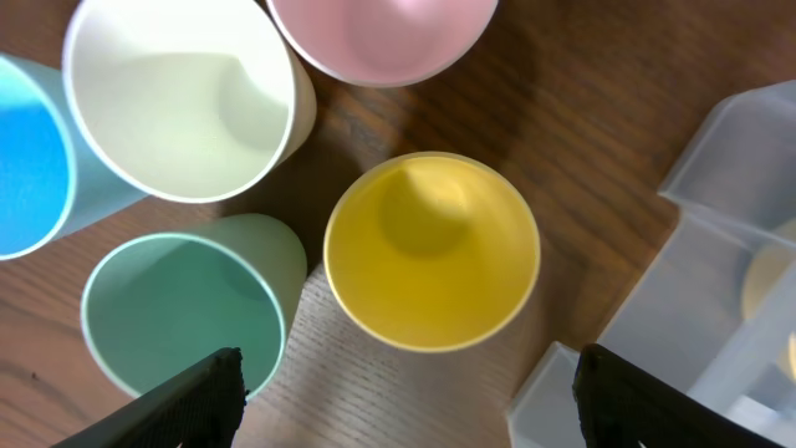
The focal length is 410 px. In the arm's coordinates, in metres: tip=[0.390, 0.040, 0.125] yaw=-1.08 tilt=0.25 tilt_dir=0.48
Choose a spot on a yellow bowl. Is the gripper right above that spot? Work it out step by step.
Yellow bowl: at (432, 254)
Where the gripper would land: (398, 235)
Error right in the image ≈ 0.019 m
Error up in the image ≈ -0.011 m
Image right, in the arm's axes = (cos(yaw), sin(yaw)) = (cos(-1.08), sin(-1.08)) = (0.471, -0.882)
Image up, in the arm's axes = (-sin(yaw), cos(yaw)) = (0.882, 0.471)
Move = error right * image right + error up * image up = 0.019 * (0.471, -0.882) + (-0.011) * (0.882, 0.471) = (-0.001, -0.022) m
Goal = tip + move = (0.390, 0.040) + (-0.001, -0.022) = (0.389, 0.018) m
Distance to move = sqrt((-0.001)^2 + (-0.022)^2) = 0.022 m
Lined up (within 0.02 m)? 0.022 >= 0.02, so no
